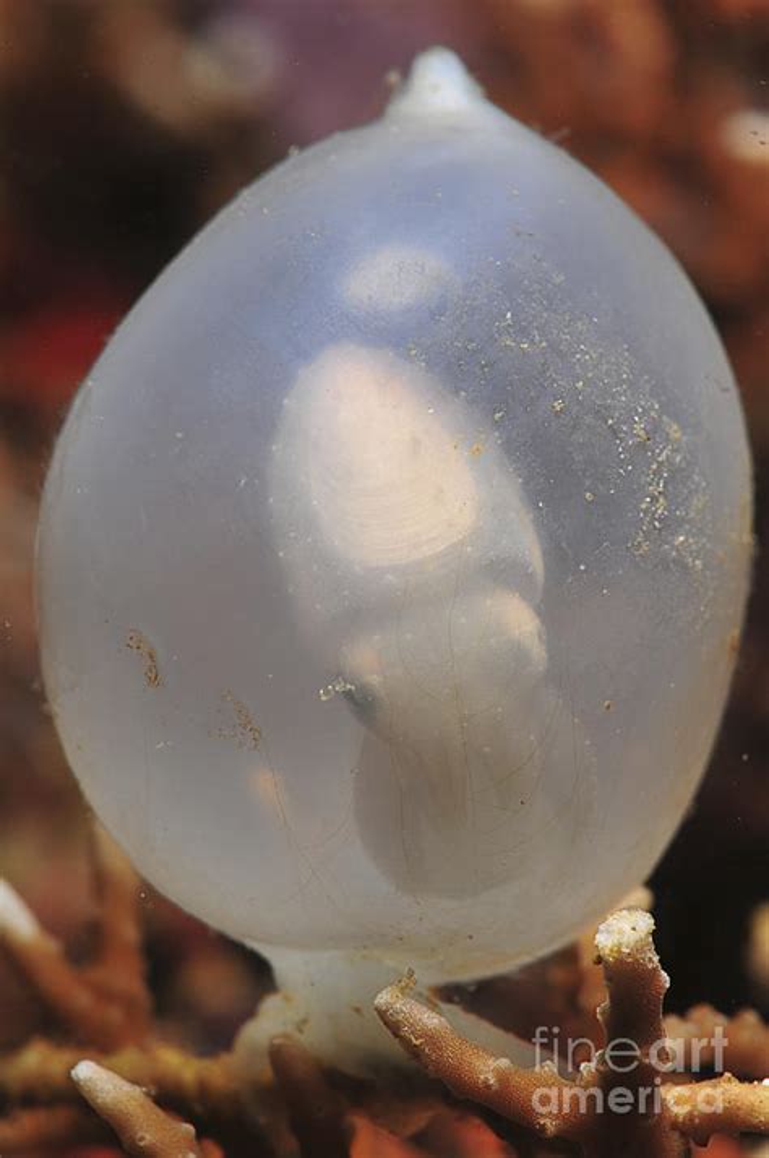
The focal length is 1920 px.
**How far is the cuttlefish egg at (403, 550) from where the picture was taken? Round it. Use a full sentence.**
From the viewpoint of this photo, the cuttlefish egg at (403, 550) is 5 cm away.

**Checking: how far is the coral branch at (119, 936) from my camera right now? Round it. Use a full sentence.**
The distance between the lens and the coral branch at (119, 936) is 6 cm.

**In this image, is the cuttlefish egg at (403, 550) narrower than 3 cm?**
yep

